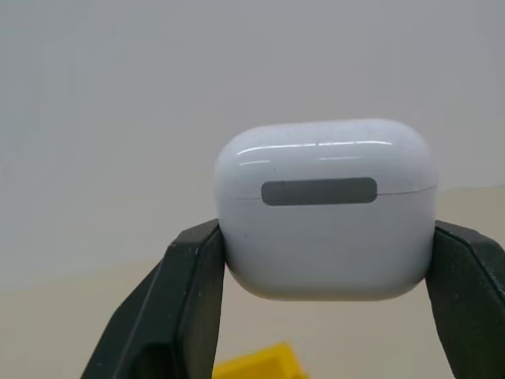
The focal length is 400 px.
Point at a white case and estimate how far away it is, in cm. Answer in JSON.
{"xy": [326, 204], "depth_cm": 8.3}
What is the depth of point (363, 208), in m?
0.083
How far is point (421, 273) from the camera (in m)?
0.086
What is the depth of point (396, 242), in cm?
8.4
